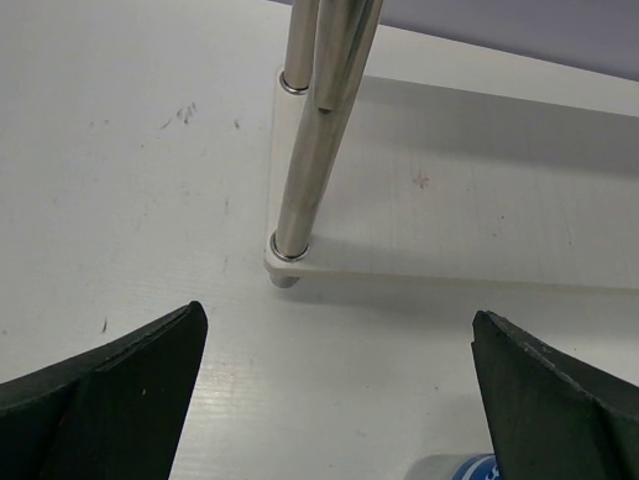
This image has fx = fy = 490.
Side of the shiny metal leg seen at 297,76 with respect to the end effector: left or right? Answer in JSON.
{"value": "left"}

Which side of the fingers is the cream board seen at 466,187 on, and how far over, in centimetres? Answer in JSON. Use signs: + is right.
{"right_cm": 10.0}

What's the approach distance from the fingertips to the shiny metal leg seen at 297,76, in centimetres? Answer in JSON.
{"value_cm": 30.1}

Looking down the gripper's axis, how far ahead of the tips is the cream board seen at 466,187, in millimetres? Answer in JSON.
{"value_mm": 242}

